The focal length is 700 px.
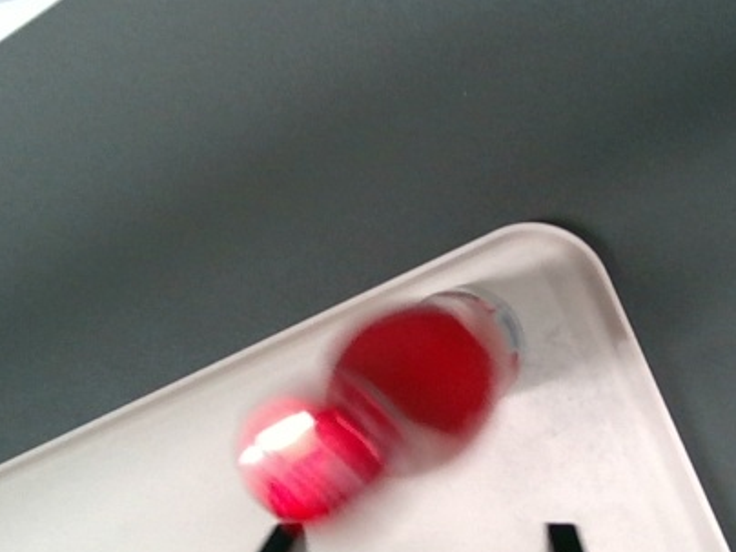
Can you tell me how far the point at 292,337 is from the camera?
12.80 inches

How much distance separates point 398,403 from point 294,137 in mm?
185

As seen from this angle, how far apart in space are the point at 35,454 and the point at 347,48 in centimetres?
24.7

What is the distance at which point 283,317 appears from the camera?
1.072ft

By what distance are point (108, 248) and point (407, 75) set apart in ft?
0.528

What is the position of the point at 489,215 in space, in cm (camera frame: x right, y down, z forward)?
(5.2, -2.6, 30.1)

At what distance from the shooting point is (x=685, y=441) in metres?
0.284

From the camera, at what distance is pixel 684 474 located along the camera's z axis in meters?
0.283

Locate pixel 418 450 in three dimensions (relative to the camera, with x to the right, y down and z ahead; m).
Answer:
(0.012, 0.042, 0.166)

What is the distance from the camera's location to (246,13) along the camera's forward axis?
324mm

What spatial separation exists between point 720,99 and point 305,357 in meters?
0.210

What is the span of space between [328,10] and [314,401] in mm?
213

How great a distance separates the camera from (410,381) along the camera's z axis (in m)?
0.173

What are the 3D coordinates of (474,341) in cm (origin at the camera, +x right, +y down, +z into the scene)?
(3.0, 1.9, 19.8)

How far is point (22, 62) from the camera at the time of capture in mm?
353

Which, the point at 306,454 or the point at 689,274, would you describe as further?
the point at 689,274

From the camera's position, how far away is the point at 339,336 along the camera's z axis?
0.320m

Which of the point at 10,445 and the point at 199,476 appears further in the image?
the point at 10,445

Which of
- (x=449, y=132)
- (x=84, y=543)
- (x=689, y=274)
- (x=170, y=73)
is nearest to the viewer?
(x=689, y=274)

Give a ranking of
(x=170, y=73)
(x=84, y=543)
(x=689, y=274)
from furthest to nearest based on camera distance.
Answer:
(x=84, y=543) > (x=170, y=73) > (x=689, y=274)

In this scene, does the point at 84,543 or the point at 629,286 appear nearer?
the point at 629,286

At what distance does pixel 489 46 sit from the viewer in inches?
11.71

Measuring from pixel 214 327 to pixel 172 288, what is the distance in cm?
2.7
